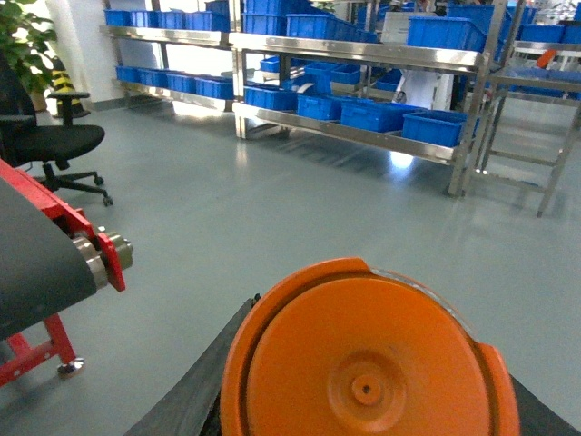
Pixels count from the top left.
A string stretched from the orange cap at <368, 359> to the point at <478, 77> would measure two hundred forty-seven centimetres.
Between the point at <455, 57> and the orange cap at <368, 359>, the greater distance from the camera belongs to the point at <455, 57>.
The point at <24, 274> and the point at <234, 380> are fifty-two centimetres apart.
Between the point at <24, 274> and the point at <352, 394>, the one lying at greater depth is the point at <24, 274>.
The distance from the camera to the point at <214, 397> is seven centimetres.
From the point at <126, 256> to the point at <214, 397> it is fifty-six centimetres.
The point at <455, 57> lies at a distance from the point at <352, 394> of about two hundred thirty-seven centimetres.
